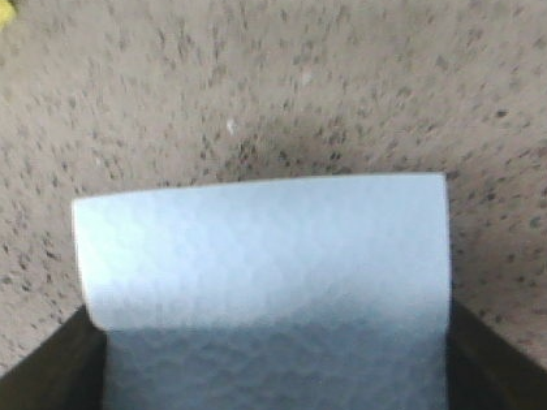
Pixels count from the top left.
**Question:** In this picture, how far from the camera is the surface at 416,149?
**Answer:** It's roughly 20.6 centimetres from the lens.

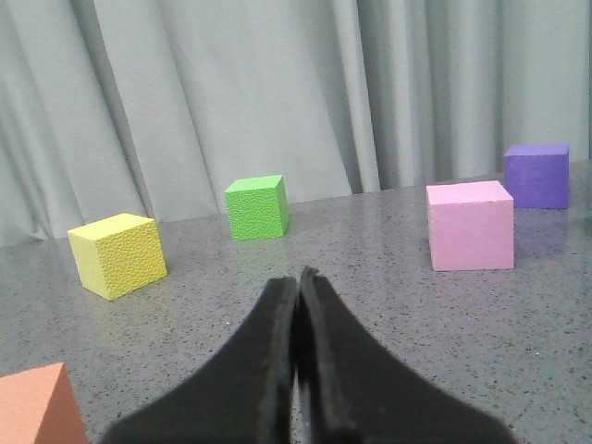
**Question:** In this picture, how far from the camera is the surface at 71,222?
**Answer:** It's roughly 64.1 centimetres from the lens.

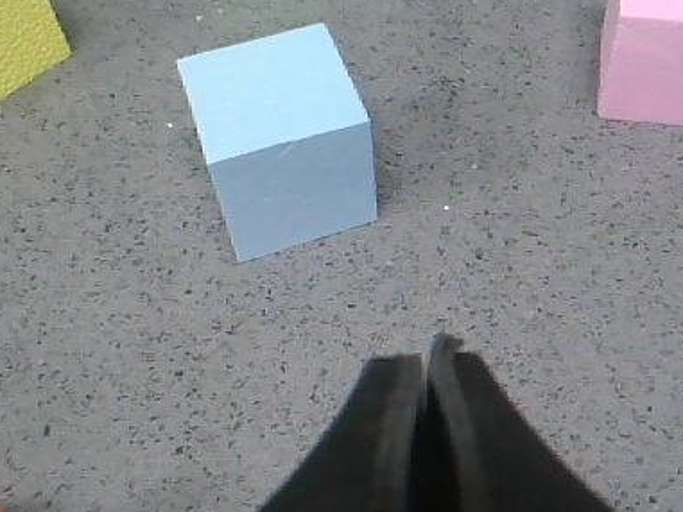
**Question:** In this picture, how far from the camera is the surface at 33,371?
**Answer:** It's roughly 34.0 centimetres from the lens.

